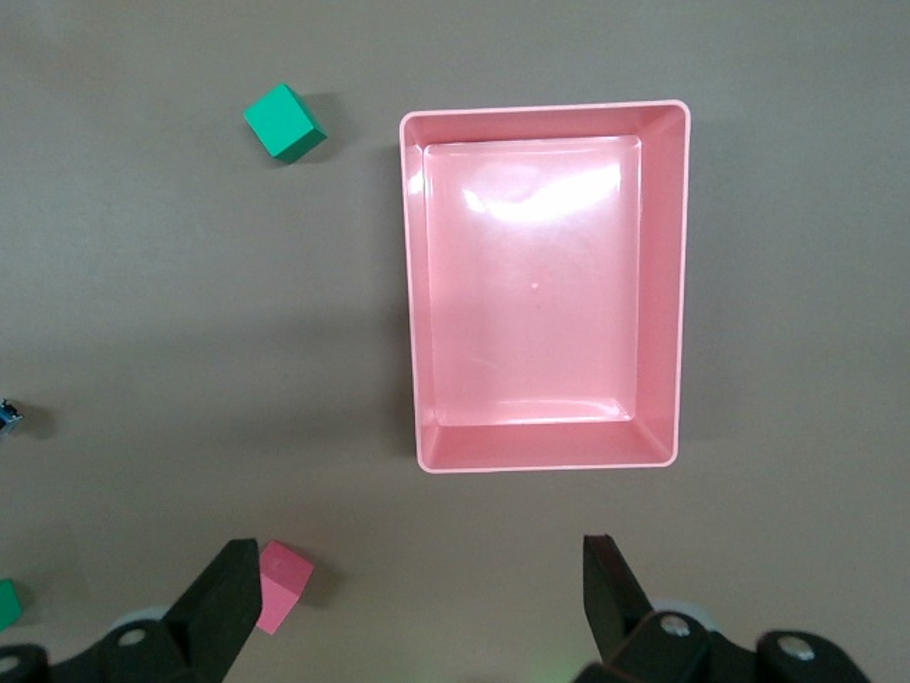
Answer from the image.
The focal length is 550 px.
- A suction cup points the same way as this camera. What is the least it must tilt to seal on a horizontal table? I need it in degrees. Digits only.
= 12
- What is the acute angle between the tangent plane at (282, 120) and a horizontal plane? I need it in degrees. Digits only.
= 1
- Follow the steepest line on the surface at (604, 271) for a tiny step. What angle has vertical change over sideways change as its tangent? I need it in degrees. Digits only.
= 1
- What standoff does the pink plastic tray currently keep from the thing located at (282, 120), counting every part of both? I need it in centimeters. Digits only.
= 8.6
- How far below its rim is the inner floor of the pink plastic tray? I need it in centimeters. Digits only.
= 9.3
